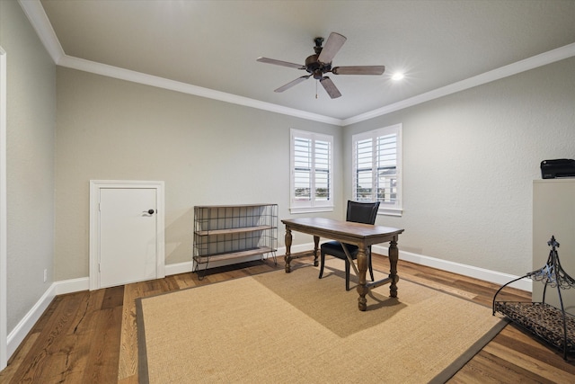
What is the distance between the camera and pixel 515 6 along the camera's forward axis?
2.05m

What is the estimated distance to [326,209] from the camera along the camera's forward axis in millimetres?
5203

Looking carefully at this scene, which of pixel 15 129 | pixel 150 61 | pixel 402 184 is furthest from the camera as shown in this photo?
pixel 402 184

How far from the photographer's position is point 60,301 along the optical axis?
2674mm

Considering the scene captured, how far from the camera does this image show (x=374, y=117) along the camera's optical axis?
478 centimetres

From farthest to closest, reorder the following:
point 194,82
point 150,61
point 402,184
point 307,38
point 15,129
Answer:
point 402,184, point 194,82, point 150,61, point 307,38, point 15,129

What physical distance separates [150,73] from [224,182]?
5.69 ft

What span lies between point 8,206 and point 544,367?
387 cm

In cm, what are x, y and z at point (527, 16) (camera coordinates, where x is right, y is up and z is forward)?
(206, 150, 216)

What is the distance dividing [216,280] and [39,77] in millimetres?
2812

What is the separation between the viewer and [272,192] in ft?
14.7

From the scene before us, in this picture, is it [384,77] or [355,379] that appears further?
[384,77]

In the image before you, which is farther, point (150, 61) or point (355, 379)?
point (150, 61)

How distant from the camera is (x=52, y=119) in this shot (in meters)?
2.76

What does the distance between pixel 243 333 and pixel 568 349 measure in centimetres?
237

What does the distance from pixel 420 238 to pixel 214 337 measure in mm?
3414

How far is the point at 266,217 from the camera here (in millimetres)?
4395

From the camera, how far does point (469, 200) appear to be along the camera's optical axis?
11.4 feet

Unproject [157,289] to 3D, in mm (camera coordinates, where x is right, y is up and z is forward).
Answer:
(-1569, -1173, 3059)

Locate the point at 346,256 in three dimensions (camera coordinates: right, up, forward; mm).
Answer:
(664, -730, 2855)

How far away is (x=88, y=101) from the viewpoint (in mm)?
3020

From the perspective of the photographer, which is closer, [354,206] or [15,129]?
[15,129]

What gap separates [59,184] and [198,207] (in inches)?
60.2
